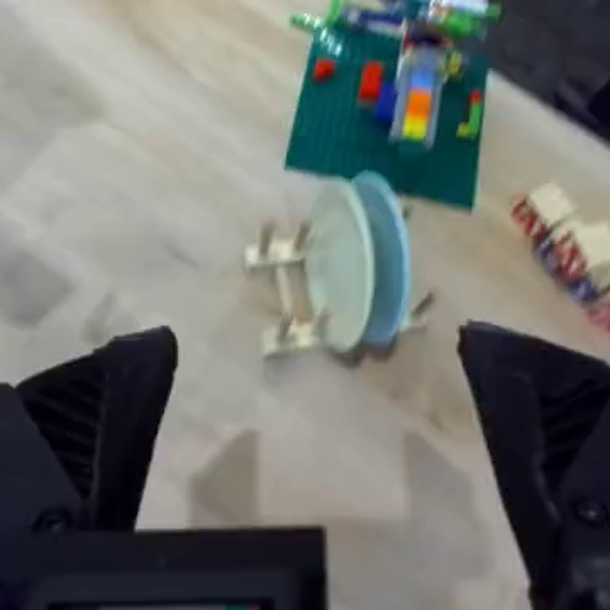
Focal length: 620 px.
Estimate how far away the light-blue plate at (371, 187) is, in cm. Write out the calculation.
Real size ≈ 10.5 cm
Edges: (378, 176), (389, 343)
Size in pixels = √((389 - 378)² + (343 - 176)²) = 167 px
Depth = focal length · real size / size in pixels = 620 · 10.5 / 167 = 39.0 cm
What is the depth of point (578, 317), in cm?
49.8
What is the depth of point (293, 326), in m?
0.46
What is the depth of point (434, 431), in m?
0.45
